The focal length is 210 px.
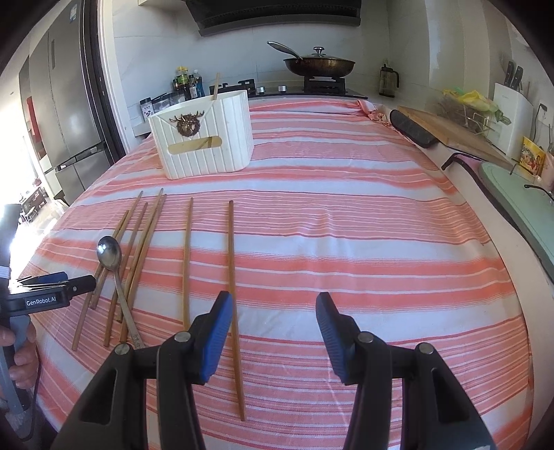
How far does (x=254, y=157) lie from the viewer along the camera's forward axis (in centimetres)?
36.2

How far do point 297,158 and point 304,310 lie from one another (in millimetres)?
268

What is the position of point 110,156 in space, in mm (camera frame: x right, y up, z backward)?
(-789, 400, -752)

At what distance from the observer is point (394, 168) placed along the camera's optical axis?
29.9 centimetres

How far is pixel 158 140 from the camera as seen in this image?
0.284 meters

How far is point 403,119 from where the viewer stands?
0.405m

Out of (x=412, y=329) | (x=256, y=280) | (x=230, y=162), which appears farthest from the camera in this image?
(x=230, y=162)

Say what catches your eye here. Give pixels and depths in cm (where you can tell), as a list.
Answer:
- holder [204,138]: 28.8 cm
- fridge [66,104]
- cutting board [454,133]
- pan [319,66]: 62.1 cm
- spoon [111,258]: 19.6 cm
- knife block [512,114]

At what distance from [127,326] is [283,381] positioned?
142mm

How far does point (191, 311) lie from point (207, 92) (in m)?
1.355

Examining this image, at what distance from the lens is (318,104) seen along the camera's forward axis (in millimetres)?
570

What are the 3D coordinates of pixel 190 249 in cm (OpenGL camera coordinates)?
(-8.7, -1.1, -21.3)

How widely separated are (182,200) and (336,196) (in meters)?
0.212

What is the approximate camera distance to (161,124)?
265mm

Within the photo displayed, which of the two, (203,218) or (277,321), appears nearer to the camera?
(277,321)

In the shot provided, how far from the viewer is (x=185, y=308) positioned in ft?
0.534

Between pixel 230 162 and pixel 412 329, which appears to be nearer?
pixel 412 329

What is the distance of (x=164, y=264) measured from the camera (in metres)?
0.201
